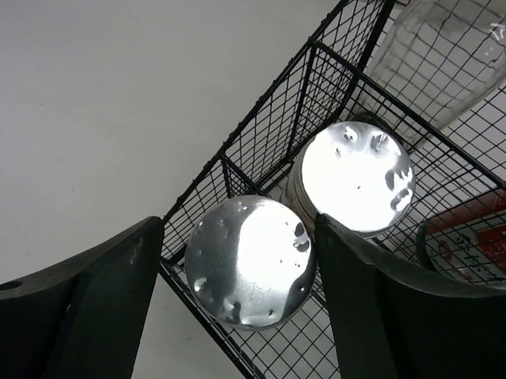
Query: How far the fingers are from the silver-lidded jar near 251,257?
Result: Close to 17 mm.
